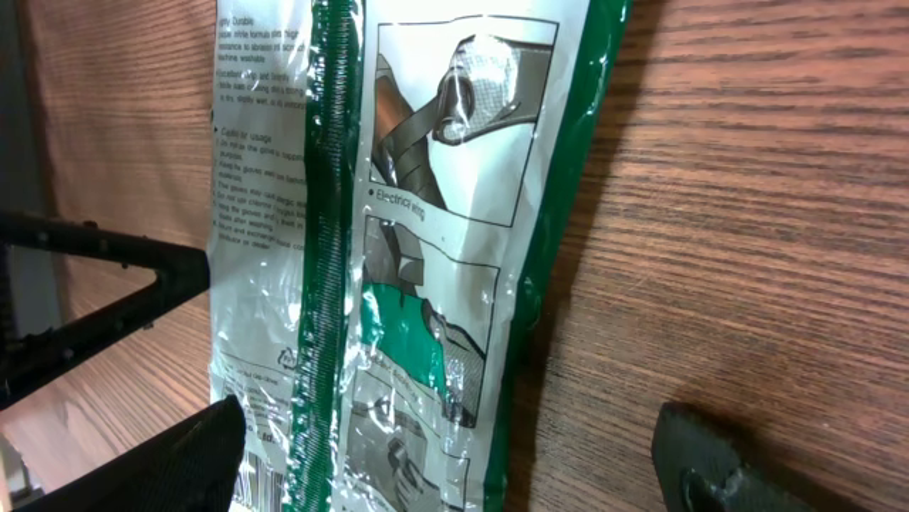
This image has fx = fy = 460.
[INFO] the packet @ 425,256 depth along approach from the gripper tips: 21 millimetres
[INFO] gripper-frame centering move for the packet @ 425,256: left 5 millimetres; up 28 millimetres
